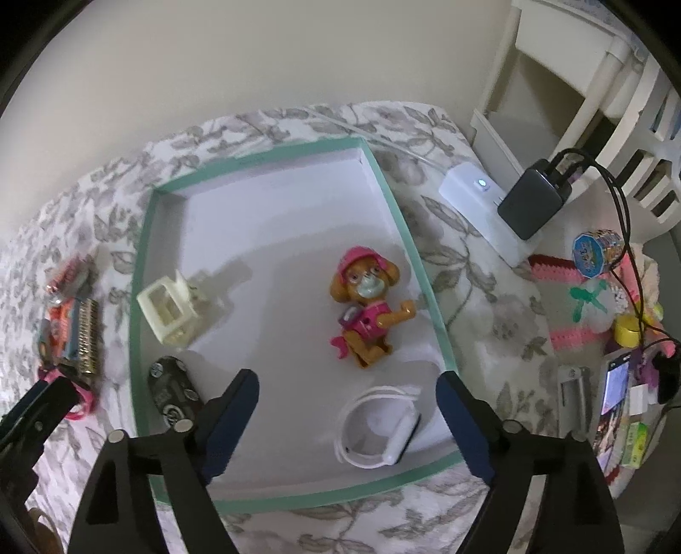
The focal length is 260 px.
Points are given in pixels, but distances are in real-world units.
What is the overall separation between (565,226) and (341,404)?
342 mm

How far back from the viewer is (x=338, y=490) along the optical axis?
5.30 inches

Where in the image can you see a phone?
(615, 392)

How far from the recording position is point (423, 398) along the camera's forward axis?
6.72 inches

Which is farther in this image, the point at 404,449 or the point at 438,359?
the point at 438,359

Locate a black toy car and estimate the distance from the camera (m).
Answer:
(173, 390), 0.142 m

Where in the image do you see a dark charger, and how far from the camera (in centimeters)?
(532, 200), 16.0 centimeters

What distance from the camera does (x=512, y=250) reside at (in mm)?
205

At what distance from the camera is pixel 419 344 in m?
0.184

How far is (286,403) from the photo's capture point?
0.167 m

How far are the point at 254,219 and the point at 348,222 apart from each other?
0.280ft

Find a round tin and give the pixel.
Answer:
[596,252]

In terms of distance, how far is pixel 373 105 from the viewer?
0.307 metres

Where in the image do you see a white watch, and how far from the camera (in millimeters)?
(379, 431), 163 millimeters

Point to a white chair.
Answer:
(596,77)

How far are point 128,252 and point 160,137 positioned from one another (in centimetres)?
23.5

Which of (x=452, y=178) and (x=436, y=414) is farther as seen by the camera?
(x=452, y=178)

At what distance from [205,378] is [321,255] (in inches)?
5.20

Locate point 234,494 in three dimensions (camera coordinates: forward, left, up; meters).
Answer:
(0.140, 0.081, -0.142)

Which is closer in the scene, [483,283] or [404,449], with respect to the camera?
[404,449]

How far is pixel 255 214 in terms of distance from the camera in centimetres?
22.1

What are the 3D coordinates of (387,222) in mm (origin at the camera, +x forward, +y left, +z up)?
(218, -36, 68)

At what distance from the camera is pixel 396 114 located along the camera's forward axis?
0.298 metres
